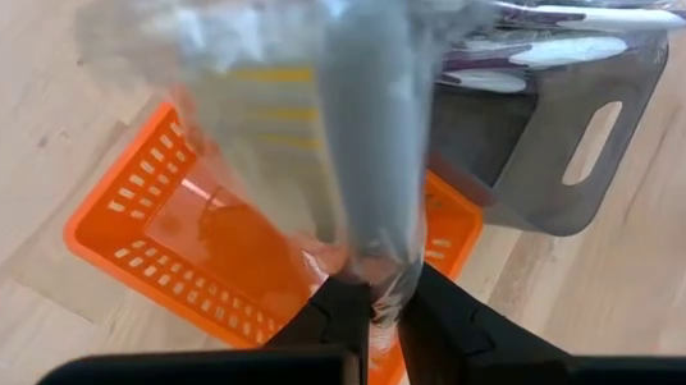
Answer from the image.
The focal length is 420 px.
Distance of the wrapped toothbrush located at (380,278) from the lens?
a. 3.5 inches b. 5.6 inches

a

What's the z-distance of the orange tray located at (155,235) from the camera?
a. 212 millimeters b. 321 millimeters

a

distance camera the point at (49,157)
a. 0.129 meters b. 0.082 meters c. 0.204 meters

c

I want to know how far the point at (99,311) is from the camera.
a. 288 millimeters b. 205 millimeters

b

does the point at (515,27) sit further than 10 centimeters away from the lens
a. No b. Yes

b

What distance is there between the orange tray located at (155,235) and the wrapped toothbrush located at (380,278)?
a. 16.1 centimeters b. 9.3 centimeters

a

